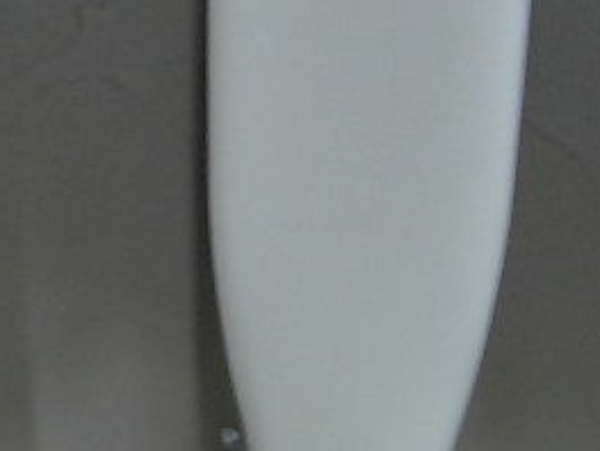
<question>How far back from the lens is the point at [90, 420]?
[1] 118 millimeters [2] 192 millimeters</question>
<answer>2</answer>
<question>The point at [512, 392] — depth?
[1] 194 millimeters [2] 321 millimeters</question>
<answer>1</answer>
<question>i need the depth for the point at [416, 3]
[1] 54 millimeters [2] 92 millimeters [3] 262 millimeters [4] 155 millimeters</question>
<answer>4</answer>
